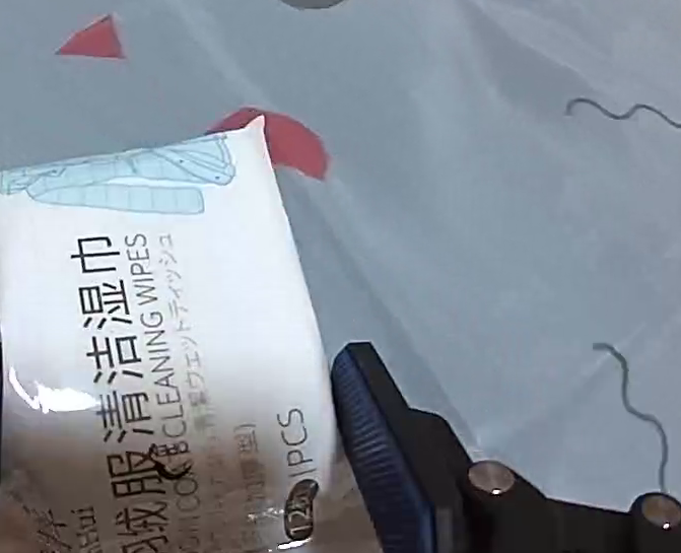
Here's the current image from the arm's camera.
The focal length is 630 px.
Operator: Depth reading at pixel [294, 104]? Answer in cm. Digits only.
Robot: 18.1
Operator: Please report the distance between the lens and pixel [385, 243]. Answer in cm. Digits only.
Robot: 15.7
Operator: depth of pixel [113, 516]
Answer in cm. Digits only.
Robot: 9.5
Operator: I'm wondering how far pixel [385, 243] is from pixel [294, 104]. Answer in cm. Digits only.
Robot: 5.5
